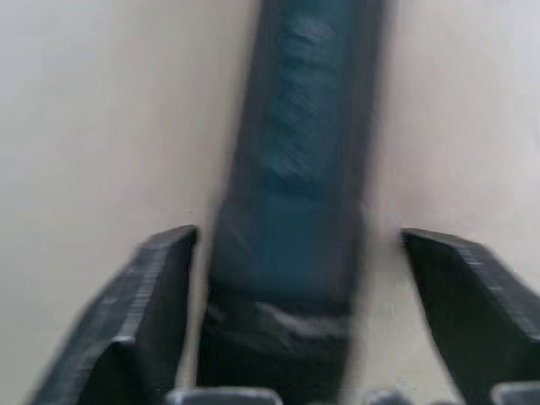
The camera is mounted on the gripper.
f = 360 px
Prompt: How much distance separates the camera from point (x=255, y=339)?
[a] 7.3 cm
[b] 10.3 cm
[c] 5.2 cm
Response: [a] 7.3 cm

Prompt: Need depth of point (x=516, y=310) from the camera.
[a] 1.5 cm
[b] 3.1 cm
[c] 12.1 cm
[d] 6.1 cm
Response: [d] 6.1 cm

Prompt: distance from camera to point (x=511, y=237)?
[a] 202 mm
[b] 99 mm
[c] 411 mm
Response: [b] 99 mm

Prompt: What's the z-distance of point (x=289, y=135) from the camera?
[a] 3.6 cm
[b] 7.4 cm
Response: [b] 7.4 cm

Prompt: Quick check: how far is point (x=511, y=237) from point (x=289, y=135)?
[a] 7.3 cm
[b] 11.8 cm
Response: [a] 7.3 cm

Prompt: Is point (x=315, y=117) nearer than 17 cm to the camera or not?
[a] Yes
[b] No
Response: [a] Yes

